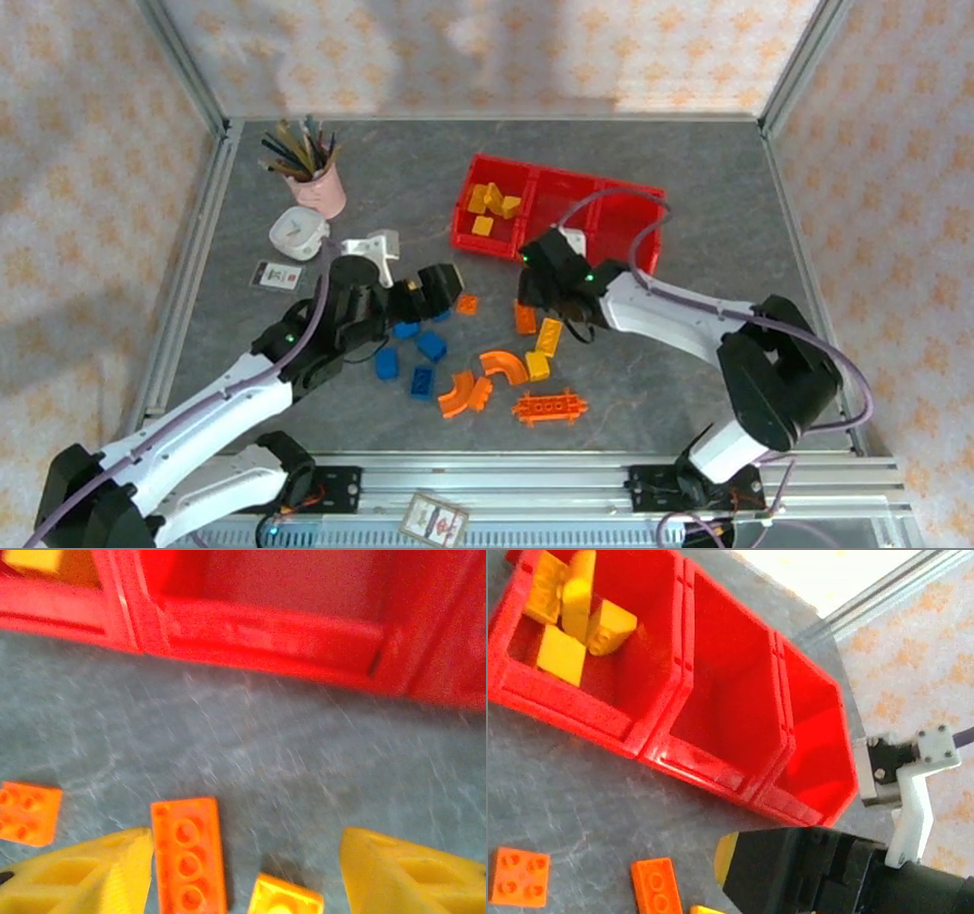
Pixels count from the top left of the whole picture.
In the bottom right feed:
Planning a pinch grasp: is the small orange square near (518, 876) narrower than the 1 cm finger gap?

no

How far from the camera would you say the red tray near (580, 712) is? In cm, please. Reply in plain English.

The estimated depth of the red tray near (580, 712) from the camera is 28.4 cm.

